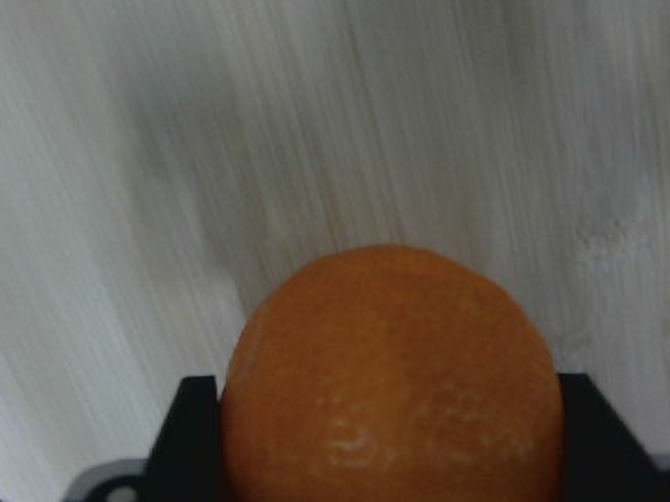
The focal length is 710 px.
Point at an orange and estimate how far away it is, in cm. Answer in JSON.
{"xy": [391, 390], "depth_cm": 12.0}
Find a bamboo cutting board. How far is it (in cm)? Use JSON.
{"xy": [179, 42], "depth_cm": 15.6}
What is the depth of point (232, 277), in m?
0.176
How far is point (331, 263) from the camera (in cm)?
15.4
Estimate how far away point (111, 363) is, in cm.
18.5
